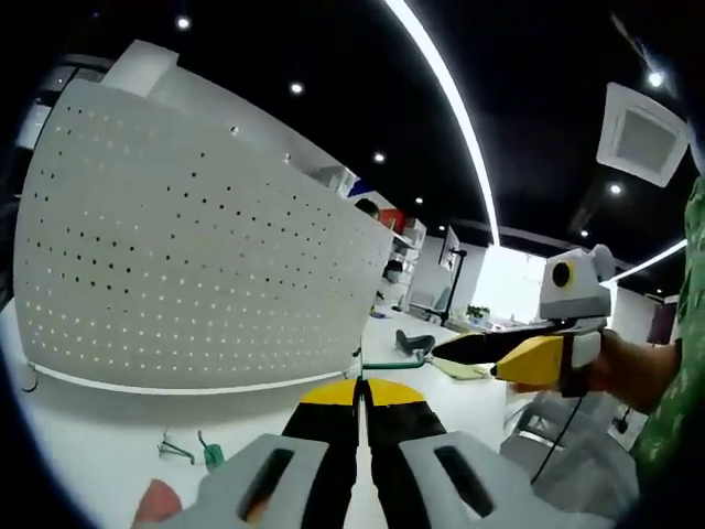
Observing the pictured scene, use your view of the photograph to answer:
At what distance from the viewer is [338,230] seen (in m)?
0.420

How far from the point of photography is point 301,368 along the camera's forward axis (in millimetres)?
428

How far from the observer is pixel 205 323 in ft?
0.868

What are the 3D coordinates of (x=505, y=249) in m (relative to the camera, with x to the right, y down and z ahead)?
(3.699, -0.517, 5.019)

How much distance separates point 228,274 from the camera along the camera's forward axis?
28.0cm

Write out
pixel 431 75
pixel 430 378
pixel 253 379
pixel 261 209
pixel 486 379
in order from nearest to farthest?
pixel 261 209 → pixel 253 379 → pixel 430 378 → pixel 486 379 → pixel 431 75

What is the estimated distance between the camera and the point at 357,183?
3.947 m

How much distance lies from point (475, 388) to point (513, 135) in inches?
106.93

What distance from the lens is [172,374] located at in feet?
0.746

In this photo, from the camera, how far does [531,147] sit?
1915 mm

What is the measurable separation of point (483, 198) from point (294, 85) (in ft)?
11.589

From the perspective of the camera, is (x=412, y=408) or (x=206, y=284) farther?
(x=206, y=284)

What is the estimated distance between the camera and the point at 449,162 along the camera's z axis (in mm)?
3040

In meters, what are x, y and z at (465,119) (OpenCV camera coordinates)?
(0.970, -1.360, 1.620)

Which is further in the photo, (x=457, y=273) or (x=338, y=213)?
(x=457, y=273)

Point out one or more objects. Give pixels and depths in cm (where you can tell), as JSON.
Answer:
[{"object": "white perforated mounting plate", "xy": [198, 254], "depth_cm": 24.1}, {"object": "white table", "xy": [99, 441]}, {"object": "green hook", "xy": [396, 365]}]

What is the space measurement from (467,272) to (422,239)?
1.505m

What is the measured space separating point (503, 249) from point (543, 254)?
1.124m
